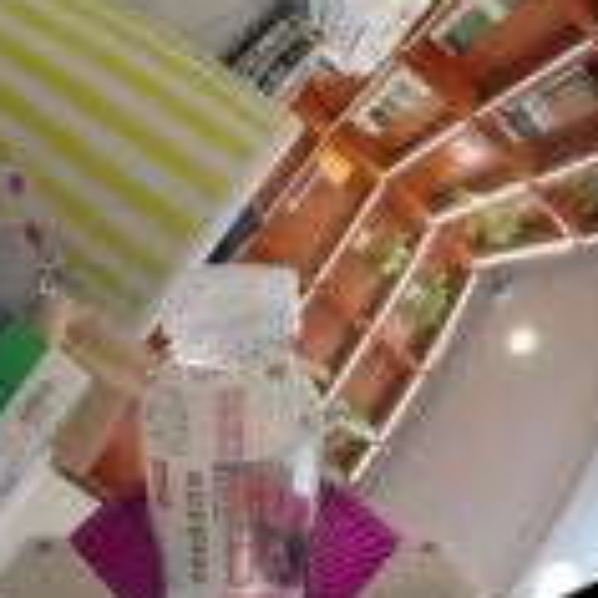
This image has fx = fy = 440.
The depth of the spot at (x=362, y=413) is 2.60 m.
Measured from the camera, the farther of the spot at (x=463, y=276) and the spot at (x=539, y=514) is the spot at (x=463, y=276).
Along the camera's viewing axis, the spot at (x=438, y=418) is 2.49 m out.
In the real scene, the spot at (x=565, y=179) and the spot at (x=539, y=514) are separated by 1.44 m, point to point.
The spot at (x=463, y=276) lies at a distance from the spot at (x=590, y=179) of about 1.40 m.
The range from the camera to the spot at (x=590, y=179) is 1.57 m.
